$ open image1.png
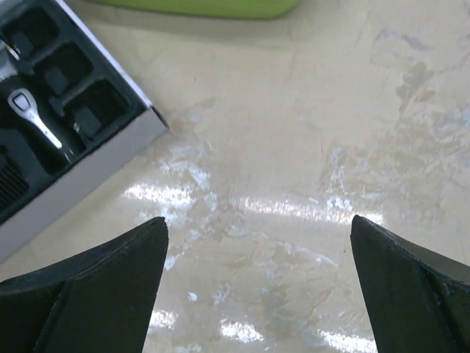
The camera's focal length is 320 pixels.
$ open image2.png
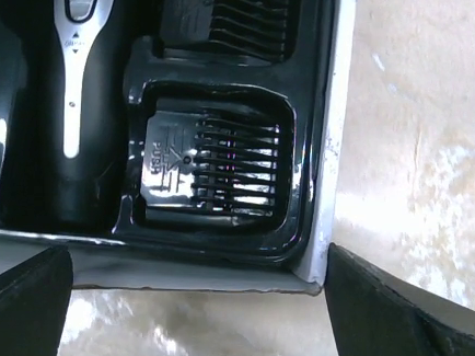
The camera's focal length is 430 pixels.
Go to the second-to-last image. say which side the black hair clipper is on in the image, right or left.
left
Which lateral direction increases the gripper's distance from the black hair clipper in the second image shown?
right
